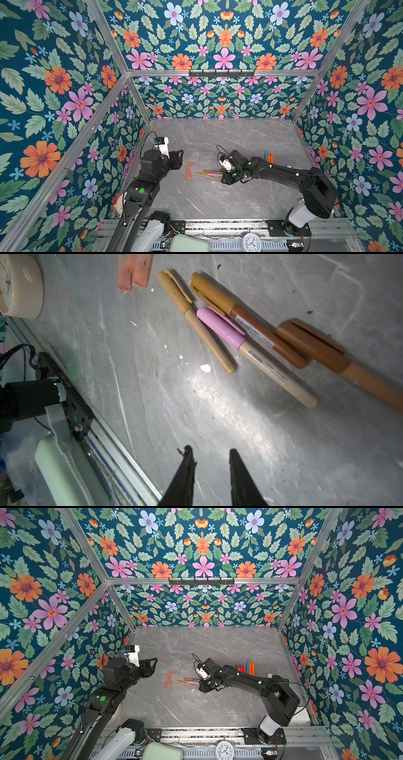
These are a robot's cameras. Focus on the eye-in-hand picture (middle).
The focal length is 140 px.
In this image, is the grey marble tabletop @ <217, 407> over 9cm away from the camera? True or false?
True
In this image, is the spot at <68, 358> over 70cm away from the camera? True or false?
False
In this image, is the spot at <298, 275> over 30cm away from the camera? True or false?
False
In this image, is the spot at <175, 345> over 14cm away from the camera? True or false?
True
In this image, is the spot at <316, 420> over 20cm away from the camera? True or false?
False
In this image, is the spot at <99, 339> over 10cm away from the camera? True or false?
True
